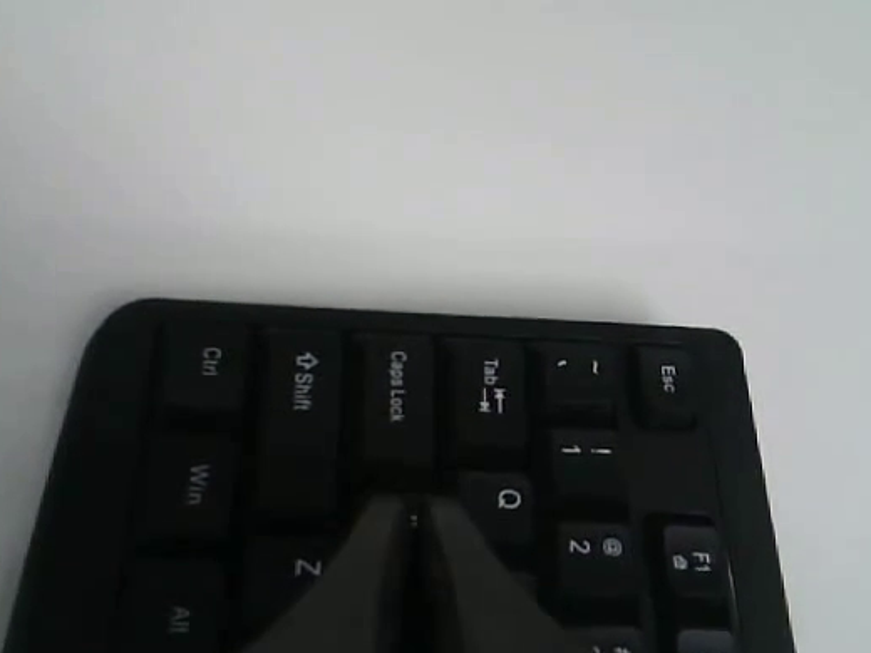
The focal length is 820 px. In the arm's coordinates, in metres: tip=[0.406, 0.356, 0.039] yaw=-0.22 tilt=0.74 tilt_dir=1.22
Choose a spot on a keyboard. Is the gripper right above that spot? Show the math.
Keyboard: pixel (230, 434)
Going straight down, the gripper lands at: (375, 625)
Gap right in the picture ≈ -0.031 m
Gap up in the picture ≈ 0.033 m
Picture right, in the arm's axes = (cos(yaw), sin(yaw)) = (cos(-0.22), sin(-0.22)) = (0.976, -0.218)
Picture up, in the arm's axes = (-sin(yaw), cos(yaw)) = (0.218, 0.976)
Move = gap right · picture right + gap up · picture up = -0.031 · (0.976, -0.218) + 0.033 · (0.218, 0.976) = (-0.023, 0.039) m
Goal = tip + move = (0.406, 0.356) + (-0.023, 0.039) = (0.383, 0.395) m
Length of the move = √((-0.023)² + 0.039²) = 0.045 m
Lined up (within 0.02 m)? 0.045 ≥ 0.02, so no
